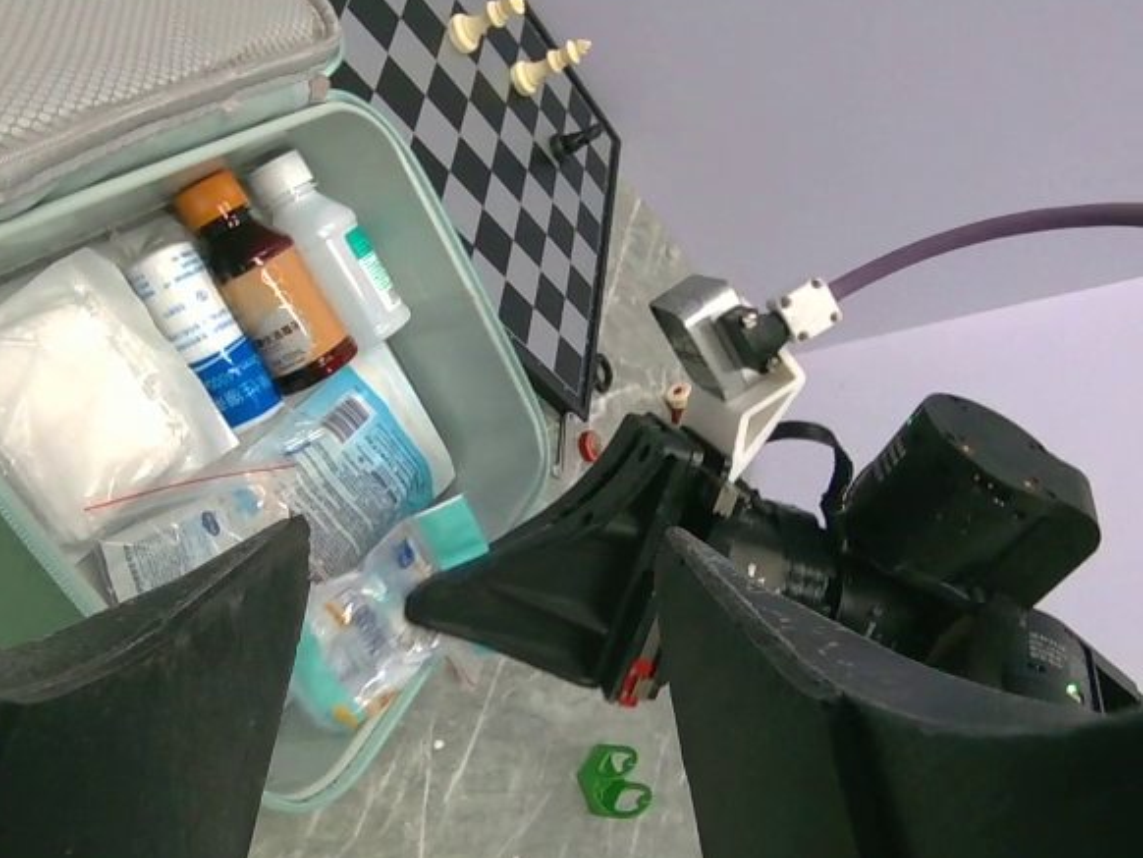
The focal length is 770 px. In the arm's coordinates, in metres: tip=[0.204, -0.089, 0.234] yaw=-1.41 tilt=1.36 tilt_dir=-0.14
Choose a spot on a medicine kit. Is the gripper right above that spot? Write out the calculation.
Medicine kit: pixel (67, 103)
Spot straight below the gripper: (13, 606)
Error right in the image ≈ -0.044 m, after correcting for the viewing angle (in raw pixels, the point is right of the landing spot)
Error up in the image ≈ 0.145 m
Image right, in the arm's axes = (cos(yaw), sin(yaw)) = (cos(-1.41), sin(-1.41)) = (0.160, -0.987)
Image up, in the arm's axes = (-sin(yaw), cos(yaw)) = (0.987, 0.160)
Move = error right · image right + error up · image up = -0.044 · (0.160, -0.987) + 0.145 · (0.987, 0.160) = (0.136, 0.067) m
Target = tip + move = (0.204, -0.089) + (0.136, 0.067) = (0.340, -0.022) m
Length of the move = √(0.136² + 0.067²) = 0.152 m
Lined up (within 0.02 m)? 0.152 ≥ 0.02, so no
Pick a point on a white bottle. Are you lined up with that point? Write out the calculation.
White bottle: pixel (338, 250)
Spot straight below the gripper: (13, 606)
Error right in the image ≈ 0.096 m
Error up in the image ≈ 0.182 m
Image right, in the arm's axes = (cos(yaw), sin(yaw)) = (cos(-1.41), sin(-1.41)) = (0.160, -0.987)
Image up, in the arm's axes = (-sin(yaw), cos(yaw)) = (0.987, 0.160)
Move = error right · image right + error up · image up = 0.096 · (0.160, -0.987) + 0.182 · (0.987, 0.160) = (0.195, -0.066) m
Target = tip + move = (0.204, -0.089) + (0.195, -0.066) = (0.399, -0.155) m
Length of the move = √(0.195² + (-0.066)²) = 0.206 m
Lined up (within 0.02 m)? 0.206 ≥ 0.02, so no
